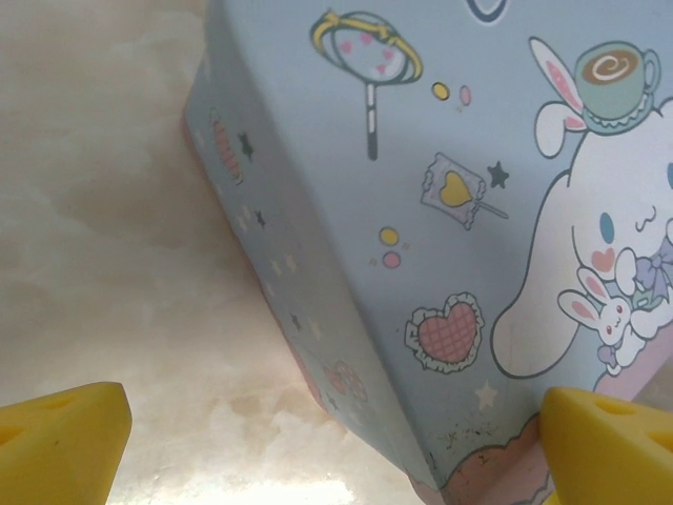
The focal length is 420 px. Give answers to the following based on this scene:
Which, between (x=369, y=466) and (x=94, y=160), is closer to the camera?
(x=94, y=160)

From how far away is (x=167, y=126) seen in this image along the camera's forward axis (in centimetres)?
12.9

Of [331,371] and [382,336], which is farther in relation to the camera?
[331,371]

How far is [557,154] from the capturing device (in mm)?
94

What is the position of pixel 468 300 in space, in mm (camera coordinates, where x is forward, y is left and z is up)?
(84, -28, -9)

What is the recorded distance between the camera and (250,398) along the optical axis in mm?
141

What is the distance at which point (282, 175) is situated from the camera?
0.077 meters

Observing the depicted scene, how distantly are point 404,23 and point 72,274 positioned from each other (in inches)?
4.28

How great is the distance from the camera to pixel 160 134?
0.422 feet

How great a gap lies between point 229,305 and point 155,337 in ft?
0.081

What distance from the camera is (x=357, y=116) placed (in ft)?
0.242

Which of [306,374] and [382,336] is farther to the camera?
[306,374]

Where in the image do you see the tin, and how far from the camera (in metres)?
(421,189), 0.079 metres

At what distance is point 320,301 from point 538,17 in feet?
0.261

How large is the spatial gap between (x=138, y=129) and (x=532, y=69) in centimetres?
10.9

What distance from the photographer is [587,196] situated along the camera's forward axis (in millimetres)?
99

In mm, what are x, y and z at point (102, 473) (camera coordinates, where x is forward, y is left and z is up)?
(86, 48, -46)

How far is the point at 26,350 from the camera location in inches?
4.46
